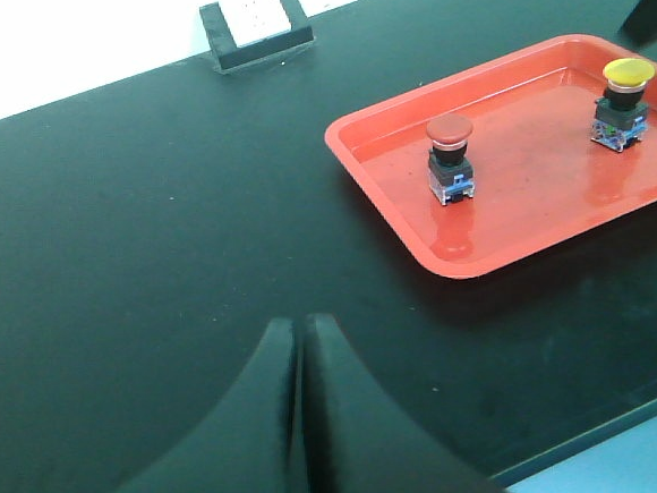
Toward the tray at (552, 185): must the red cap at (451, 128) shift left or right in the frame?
Right.
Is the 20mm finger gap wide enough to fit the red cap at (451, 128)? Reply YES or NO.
NO.
